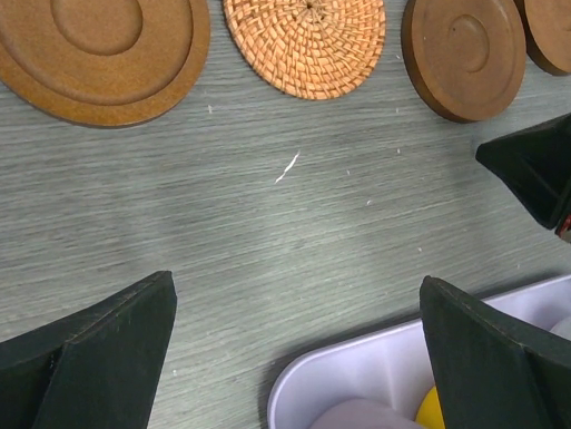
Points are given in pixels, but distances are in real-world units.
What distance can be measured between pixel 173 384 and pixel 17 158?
13.9 centimetres

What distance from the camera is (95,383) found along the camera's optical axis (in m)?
0.092

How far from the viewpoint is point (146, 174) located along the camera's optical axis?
23.4cm

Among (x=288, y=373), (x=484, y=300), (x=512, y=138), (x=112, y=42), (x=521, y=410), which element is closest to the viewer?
(x=521, y=410)

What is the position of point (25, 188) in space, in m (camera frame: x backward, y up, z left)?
(-0.213, 0.012, 0.124)

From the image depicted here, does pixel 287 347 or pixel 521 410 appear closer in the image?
pixel 521 410

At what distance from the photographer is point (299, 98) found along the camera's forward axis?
0.879ft

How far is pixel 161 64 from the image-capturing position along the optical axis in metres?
0.228

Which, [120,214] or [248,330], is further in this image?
[248,330]

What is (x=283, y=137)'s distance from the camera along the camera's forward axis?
0.867ft

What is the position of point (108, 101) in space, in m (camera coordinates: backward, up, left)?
(-0.218, 0.055, 0.086)

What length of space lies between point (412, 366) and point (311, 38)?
0.743 ft

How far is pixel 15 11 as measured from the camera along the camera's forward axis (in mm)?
204

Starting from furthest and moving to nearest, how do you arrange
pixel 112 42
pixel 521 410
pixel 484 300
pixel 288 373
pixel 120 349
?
1. pixel 484 300
2. pixel 288 373
3. pixel 112 42
4. pixel 120 349
5. pixel 521 410

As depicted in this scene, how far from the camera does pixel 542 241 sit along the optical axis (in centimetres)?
35.3

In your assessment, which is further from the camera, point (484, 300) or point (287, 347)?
point (484, 300)

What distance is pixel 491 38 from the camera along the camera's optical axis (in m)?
0.317

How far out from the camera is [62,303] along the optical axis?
0.716ft

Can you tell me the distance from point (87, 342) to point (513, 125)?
1.140ft

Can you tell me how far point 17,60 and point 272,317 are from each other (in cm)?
18.2

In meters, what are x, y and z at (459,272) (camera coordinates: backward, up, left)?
(-0.318, -0.043, -0.129)

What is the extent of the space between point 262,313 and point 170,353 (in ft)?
0.183

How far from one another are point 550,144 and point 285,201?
0.161 meters
